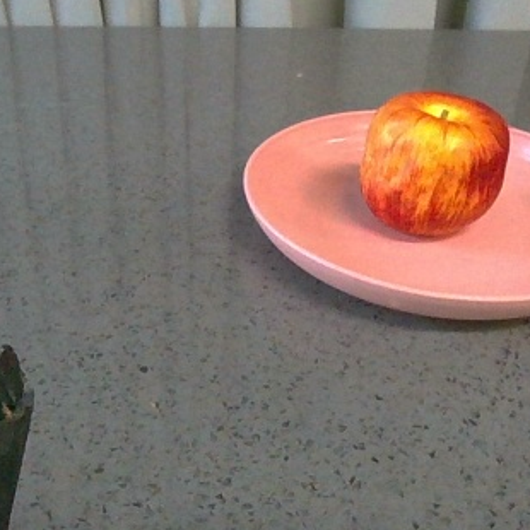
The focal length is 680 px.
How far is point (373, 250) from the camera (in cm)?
33.4
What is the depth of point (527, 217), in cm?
36.0
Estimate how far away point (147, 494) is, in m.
0.215
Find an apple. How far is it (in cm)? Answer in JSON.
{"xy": [433, 166], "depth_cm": 30.7}
